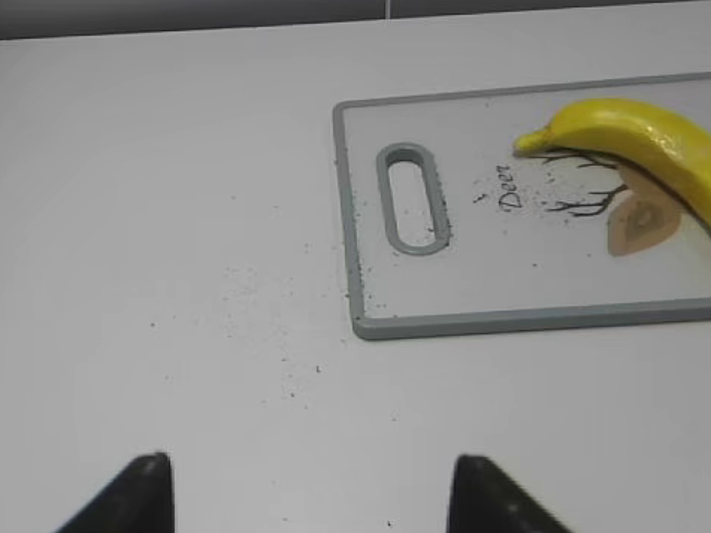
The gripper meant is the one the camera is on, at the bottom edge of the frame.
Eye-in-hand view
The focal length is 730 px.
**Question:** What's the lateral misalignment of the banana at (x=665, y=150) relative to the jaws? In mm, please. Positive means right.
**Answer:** 227

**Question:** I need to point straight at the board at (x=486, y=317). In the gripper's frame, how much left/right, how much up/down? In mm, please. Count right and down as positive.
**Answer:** 104, 75

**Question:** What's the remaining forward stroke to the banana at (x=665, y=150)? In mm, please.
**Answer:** 372

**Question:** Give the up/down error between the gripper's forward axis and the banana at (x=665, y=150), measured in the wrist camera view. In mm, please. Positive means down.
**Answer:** -7

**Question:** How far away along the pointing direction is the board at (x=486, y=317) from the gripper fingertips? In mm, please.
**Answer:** 291

